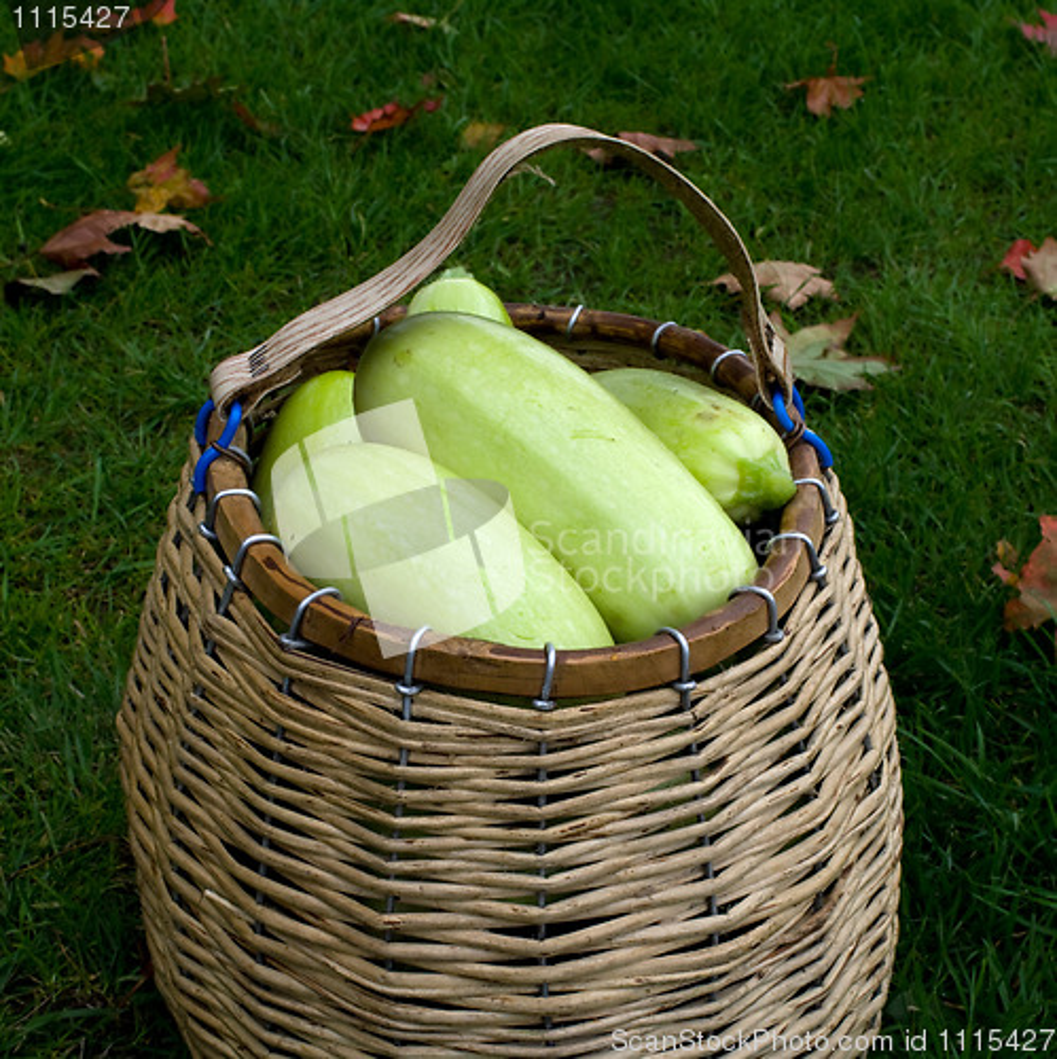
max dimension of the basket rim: 27.2 centimetres
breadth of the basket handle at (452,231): 3.6 centimetres
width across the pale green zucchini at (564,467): 8.0 centimetres
